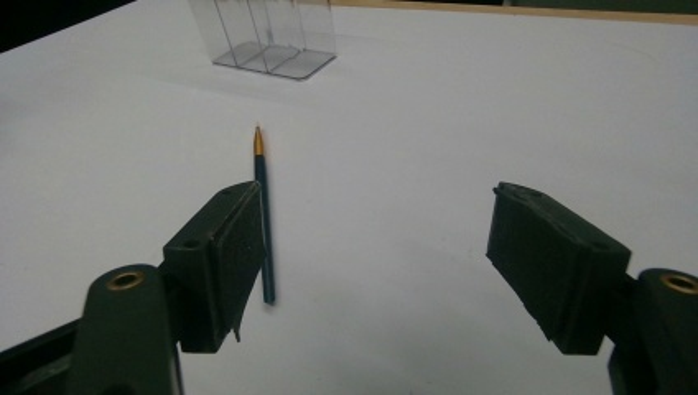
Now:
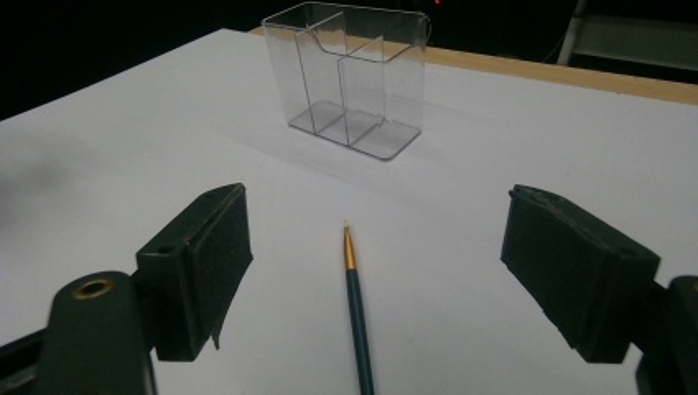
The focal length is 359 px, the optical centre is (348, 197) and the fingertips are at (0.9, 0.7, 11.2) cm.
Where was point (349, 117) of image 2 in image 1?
[269, 52]
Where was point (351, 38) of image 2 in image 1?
out of view
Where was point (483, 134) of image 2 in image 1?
[394, 57]
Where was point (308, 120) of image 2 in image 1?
[231, 58]
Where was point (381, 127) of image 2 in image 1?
[297, 56]
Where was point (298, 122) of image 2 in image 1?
[222, 60]
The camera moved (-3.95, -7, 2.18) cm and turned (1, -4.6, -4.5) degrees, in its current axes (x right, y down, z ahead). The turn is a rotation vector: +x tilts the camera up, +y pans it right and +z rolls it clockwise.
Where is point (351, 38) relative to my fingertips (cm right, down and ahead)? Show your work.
Same point in image 1: out of view, so can't triangulate
Depth by eye ≈ 31.7 cm
Right of the camera = (x − centre x) × depth ÷ focal length = (351 − 348) × 31.7 ÷ 359 = 0.3 cm
Down from the camera = (y − centre y) × depth ÷ focal length = (38 − 197) × 31.7 ÷ 359 = -14.0 cm
From the fingertips = (right, down, depth) − fingertips = (0.3, -14.0, 31.7) − (0.9, 0.7, 11.2) = (-0.6, -14.7, 20.5) cm
Is that point where the fingertips would close? no
